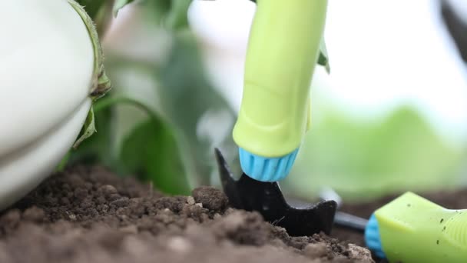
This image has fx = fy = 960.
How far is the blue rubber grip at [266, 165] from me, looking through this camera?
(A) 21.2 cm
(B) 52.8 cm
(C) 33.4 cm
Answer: (B)
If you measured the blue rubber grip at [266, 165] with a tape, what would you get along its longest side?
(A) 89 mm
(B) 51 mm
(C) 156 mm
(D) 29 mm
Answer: (D)
